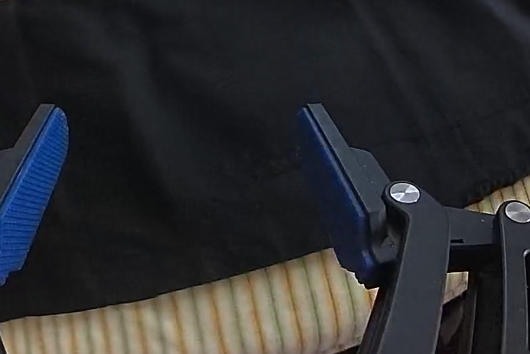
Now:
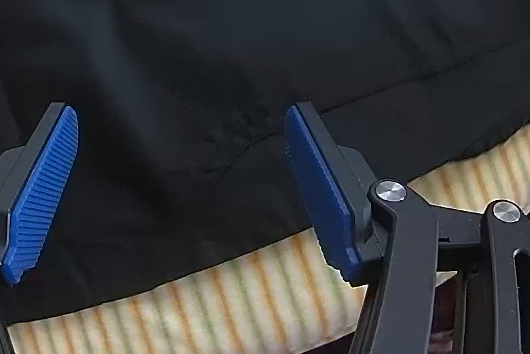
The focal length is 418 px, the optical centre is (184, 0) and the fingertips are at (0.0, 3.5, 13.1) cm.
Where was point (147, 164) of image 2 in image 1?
[164, 191]
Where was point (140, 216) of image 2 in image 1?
[156, 233]
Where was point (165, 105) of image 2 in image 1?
[185, 141]
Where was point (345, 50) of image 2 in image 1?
[347, 108]
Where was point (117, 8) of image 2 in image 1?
[152, 51]
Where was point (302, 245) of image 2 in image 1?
[289, 271]
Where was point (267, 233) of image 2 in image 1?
[260, 258]
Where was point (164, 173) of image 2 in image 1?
[178, 199]
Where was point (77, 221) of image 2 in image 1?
[97, 232]
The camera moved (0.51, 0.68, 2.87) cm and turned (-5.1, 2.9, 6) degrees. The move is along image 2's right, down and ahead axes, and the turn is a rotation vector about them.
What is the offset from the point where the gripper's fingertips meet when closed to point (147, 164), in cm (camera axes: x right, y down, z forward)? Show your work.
In image 1: (164, 191)
Lens distortion: too large to triangulate
Depth ≈ 16.6 cm
Right of the camera ≈ -1.6 cm
Down from the camera ≈ 6.9 cm
From the fingertips = (right, down, depth) - fingertips = (-1.6, 6.9, 16.6) - (0.0, 3.5, 13.1) = (-1.6, 3.4, 3.5) cm
Would closing now pinch that exact spot? no
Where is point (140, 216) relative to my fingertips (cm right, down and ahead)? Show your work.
In image 1: (156, 233)
Lens distortion: too large to triangulate
Depth ≈ 15.4 cm
Right of the camera ≈ -1.8 cm
Down from the camera ≈ 8.8 cm
From the fingertips = (right, down, depth) - fingertips = (-1.8, 8.8, 15.4) - (0.0, 3.5, 13.1) = (-1.8, 5.3, 2.3) cm
Would closing now pinch that exact spot? no
